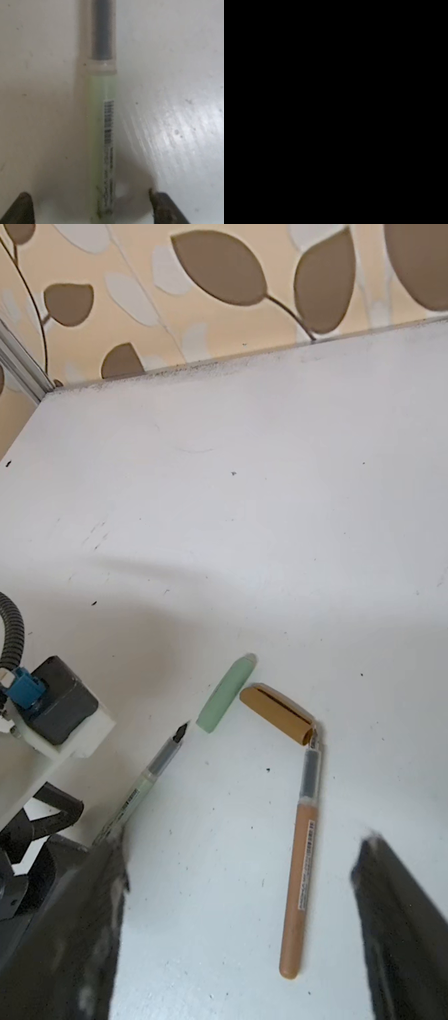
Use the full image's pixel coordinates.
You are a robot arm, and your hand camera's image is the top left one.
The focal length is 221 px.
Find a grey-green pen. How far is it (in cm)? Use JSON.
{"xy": [102, 123], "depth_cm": 8.5}
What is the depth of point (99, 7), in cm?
7.9
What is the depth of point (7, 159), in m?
0.097
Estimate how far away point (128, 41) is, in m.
0.086
